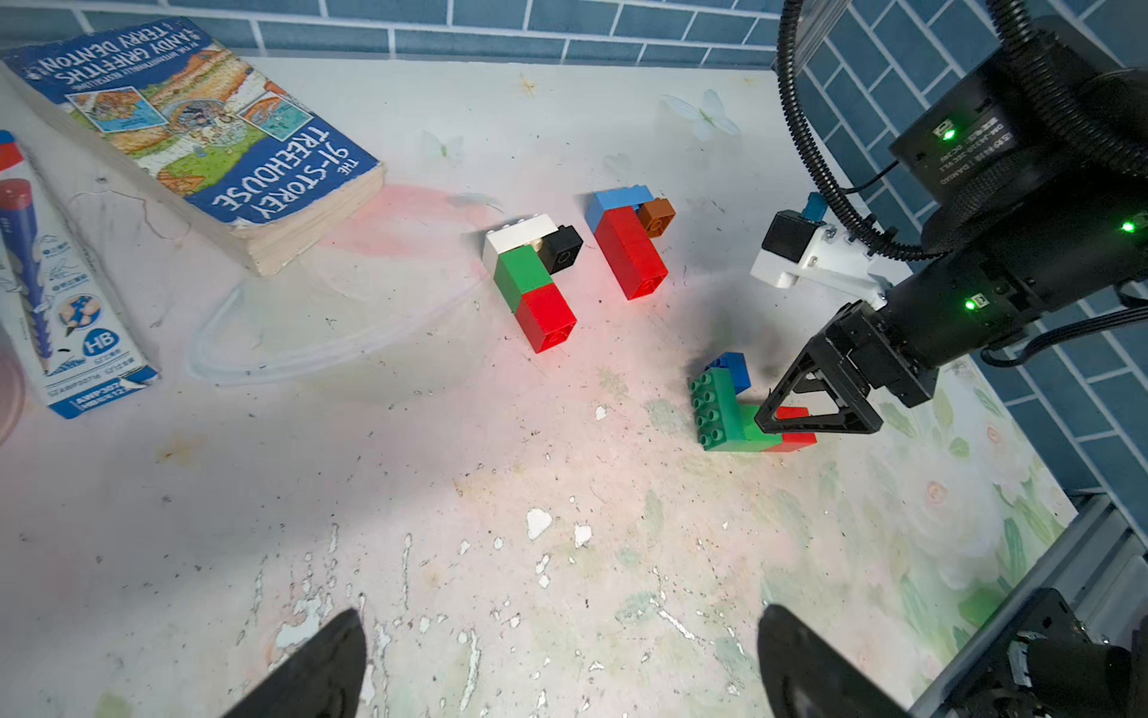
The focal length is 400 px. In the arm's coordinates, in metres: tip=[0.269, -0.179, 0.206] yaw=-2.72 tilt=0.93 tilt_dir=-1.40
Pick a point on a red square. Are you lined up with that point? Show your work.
Red square: pixel (544, 315)
Going straight down, the gripper lands at: (469, 589)
Error right in the picture ≈ 0.038 m
Error up in the picture ≈ 0.185 m
Picture right, in the arm's axes = (cos(yaw), sin(yaw)) = (cos(-2.72), sin(-2.72)) = (-0.912, -0.409)
Picture up, in the arm's axes = (-sin(yaw), cos(yaw)) = (0.409, -0.912)
Move = error right × picture right + error up × picture up = 0.038 × (-0.912, -0.409) + 0.185 × (0.409, -0.912) = (0.041, -0.184) m
Target = tip + move = (0.269, -0.179) + (0.041, -0.184) = (0.310, -0.363) m
Distance to move = √(0.041² + (-0.184)²) = 0.189 m
Lined up (within 0.02 m)? 0.189 ≥ 0.02, so no
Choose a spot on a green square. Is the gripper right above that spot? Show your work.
Green square: pixel (520, 275)
Going straight down, the gripper lands at: (469, 589)
Error right in the picture ≈ 0.017 m
Error up in the picture ≈ 0.217 m
Picture right, in the arm's axes = (cos(yaw), sin(yaw)) = (cos(-2.72), sin(-2.72)) = (-0.912, -0.409)
Picture up, in the arm's axes = (-sin(yaw), cos(yaw)) = (0.409, -0.912)
Move = error right × picture right + error up × picture up = 0.017 × (-0.912, -0.409) + 0.217 × (0.409, -0.912) = (0.073, -0.205) m
Target = tip + move = (0.269, -0.179) + (0.073, -0.205) = (0.342, -0.384) m
Distance to move = √(0.073² + (-0.205)²) = 0.218 m
Lined up (within 0.02 m)? 0.218 ≥ 0.02, so no
